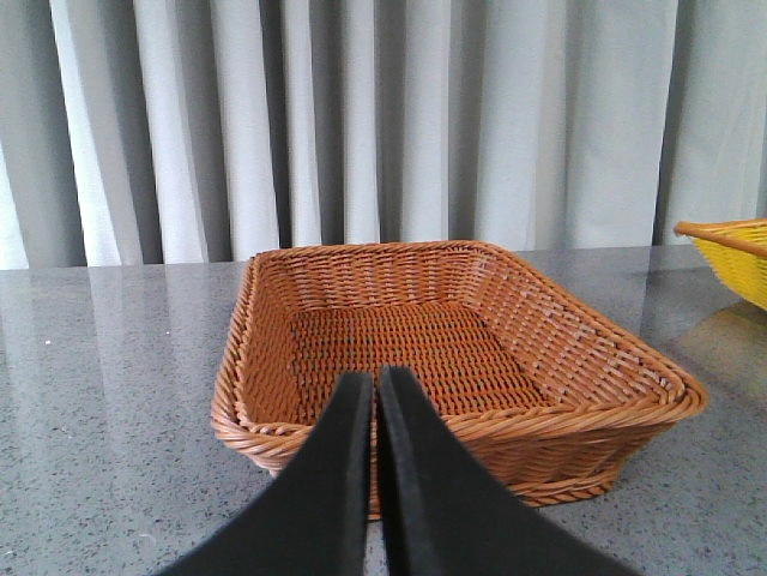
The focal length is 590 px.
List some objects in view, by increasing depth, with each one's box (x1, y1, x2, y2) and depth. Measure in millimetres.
- brown wicker basket: [212, 241, 707, 505], 387 mm
- yellow basket: [674, 218, 767, 310], 560 mm
- white curtain: [0, 0, 767, 269], 736 mm

